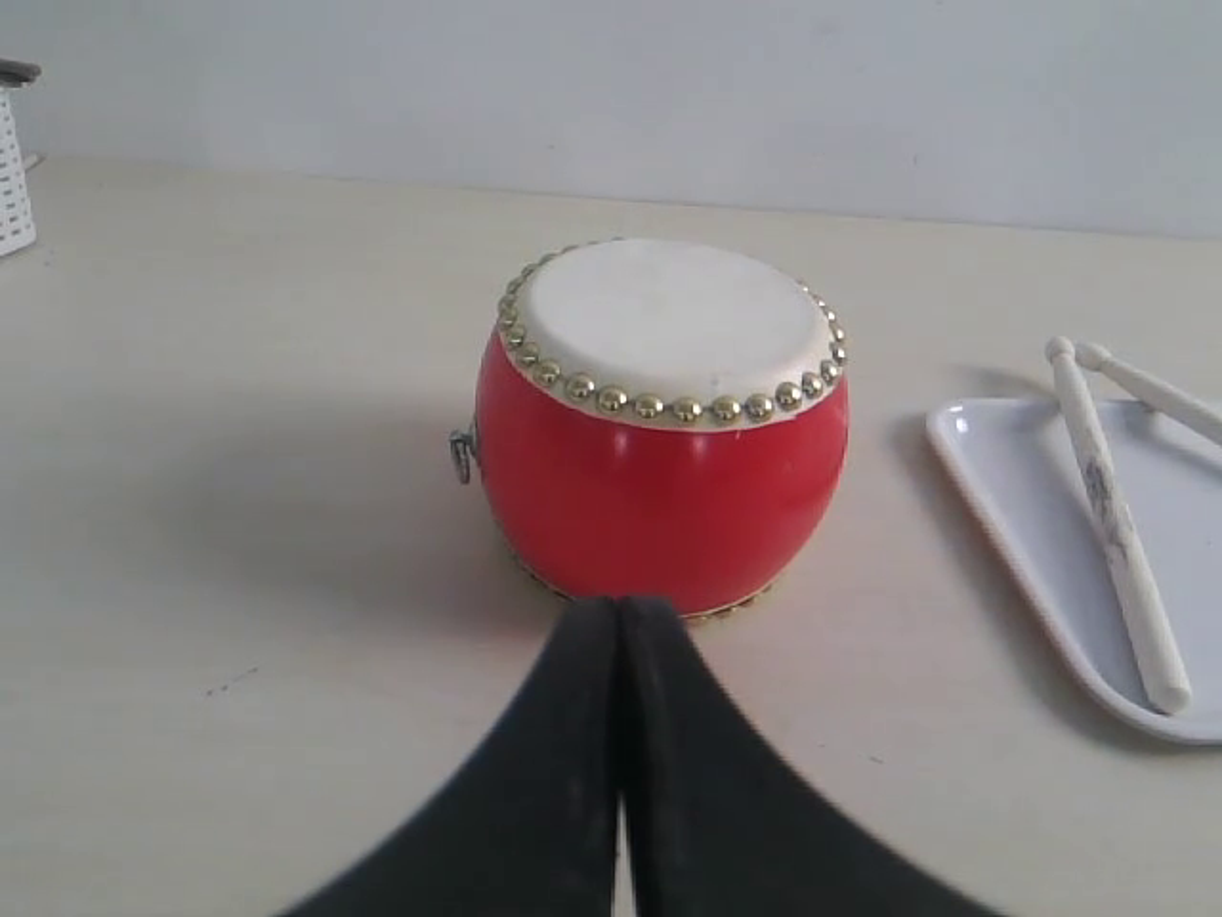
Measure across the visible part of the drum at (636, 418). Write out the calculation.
Physical size ≈ 13.1 cm
Opposite edges: (481, 367), (836, 485)
Size in pixels = √((836 - 481)² + (485 - 367)²) = 374 px
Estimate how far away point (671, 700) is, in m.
0.090
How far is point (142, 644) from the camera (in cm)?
32.5
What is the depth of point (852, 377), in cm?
49.5
